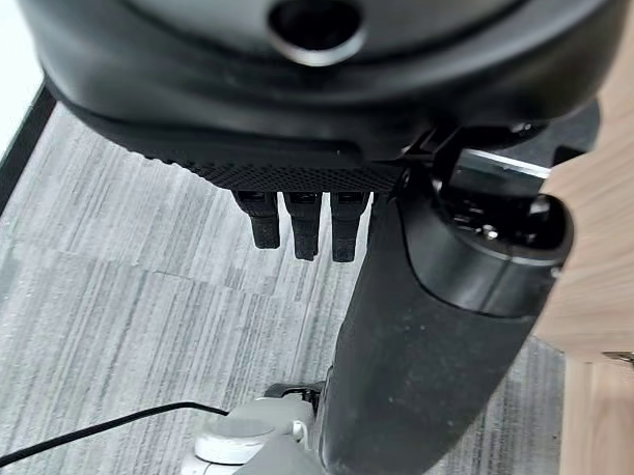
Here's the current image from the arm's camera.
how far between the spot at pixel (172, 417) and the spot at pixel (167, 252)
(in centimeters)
28.6
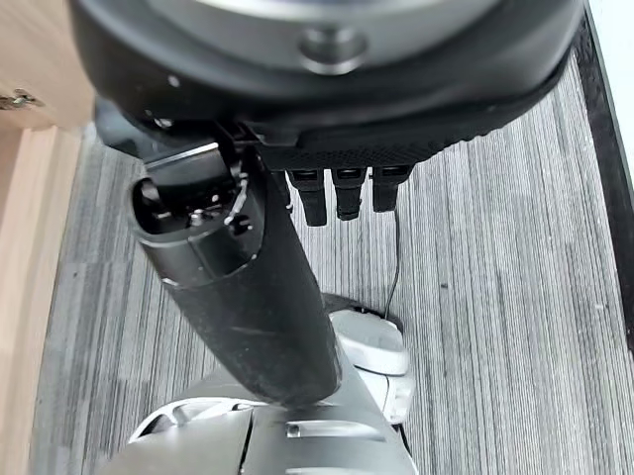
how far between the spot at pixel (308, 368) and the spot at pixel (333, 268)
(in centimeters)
47.2
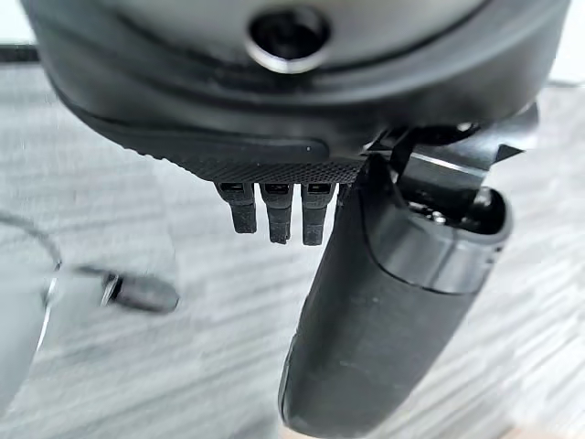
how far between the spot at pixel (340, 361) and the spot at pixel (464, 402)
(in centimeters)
99.7
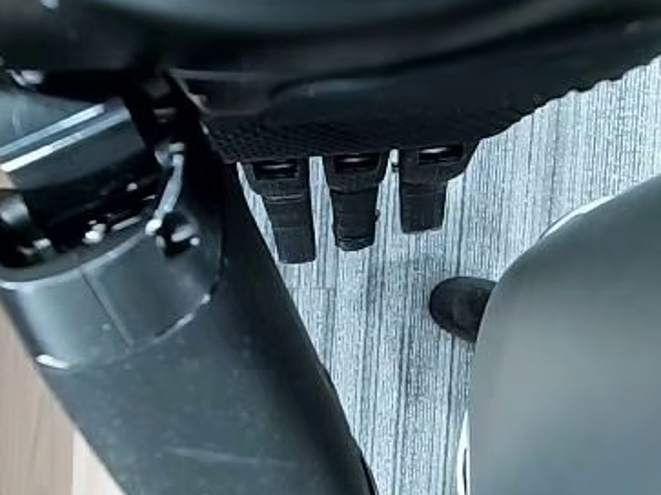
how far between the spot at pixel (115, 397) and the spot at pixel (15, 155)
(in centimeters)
3.2
